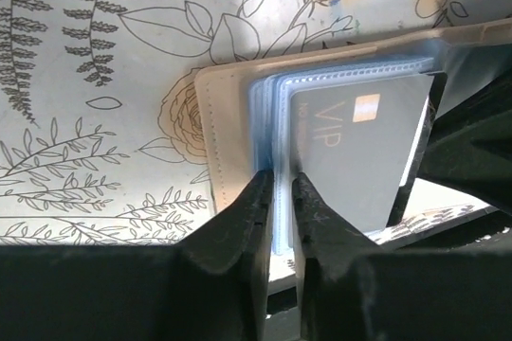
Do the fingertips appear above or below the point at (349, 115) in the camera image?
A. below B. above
A.
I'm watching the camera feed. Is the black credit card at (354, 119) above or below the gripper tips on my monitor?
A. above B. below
A.
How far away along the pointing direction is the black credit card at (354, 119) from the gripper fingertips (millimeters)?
11 mm
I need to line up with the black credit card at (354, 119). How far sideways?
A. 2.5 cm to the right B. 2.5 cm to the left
A.
